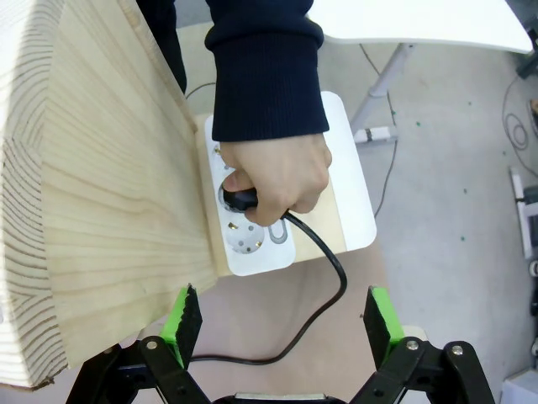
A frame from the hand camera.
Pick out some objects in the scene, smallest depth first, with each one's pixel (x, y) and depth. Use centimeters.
1. light wooden box: [106, 215], 11.0 cm
2. white power strip: [250, 247], 29.4 cm
3. white table: [482, 23], 47.4 cm

